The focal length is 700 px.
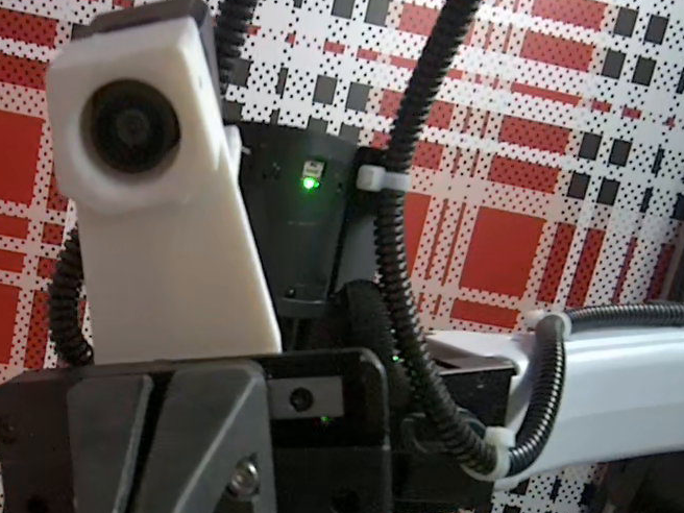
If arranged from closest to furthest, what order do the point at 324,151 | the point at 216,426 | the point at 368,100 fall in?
the point at 216,426, the point at 324,151, the point at 368,100

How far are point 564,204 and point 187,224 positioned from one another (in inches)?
25.27

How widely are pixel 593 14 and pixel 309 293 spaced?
0.592 m

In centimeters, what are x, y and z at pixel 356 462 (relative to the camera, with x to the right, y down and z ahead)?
(0.3, 4.6, 17.4)

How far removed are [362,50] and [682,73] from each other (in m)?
0.299

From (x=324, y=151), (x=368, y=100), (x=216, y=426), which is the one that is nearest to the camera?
(x=216, y=426)

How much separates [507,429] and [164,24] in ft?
0.714

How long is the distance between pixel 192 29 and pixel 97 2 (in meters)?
0.507

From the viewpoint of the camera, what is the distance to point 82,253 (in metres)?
0.172

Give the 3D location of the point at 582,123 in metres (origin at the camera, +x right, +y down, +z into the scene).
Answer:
(0.199, -0.105, 0.769)

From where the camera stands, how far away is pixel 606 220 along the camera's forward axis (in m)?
0.789

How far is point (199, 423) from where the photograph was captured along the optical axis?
5.62 inches

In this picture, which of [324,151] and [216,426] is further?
[324,151]

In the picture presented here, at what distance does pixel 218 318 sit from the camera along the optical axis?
0.608 ft

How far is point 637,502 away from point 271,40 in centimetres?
43.0

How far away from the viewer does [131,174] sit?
160 mm

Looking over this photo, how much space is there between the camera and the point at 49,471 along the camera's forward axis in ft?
0.540

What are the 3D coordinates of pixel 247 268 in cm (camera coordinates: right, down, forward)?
(-2.4, 0.3, 18.0)

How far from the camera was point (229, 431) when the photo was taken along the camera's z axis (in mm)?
143

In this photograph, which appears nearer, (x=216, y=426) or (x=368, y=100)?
(x=216, y=426)

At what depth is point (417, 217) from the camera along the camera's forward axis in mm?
720

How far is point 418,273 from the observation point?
725 millimetres
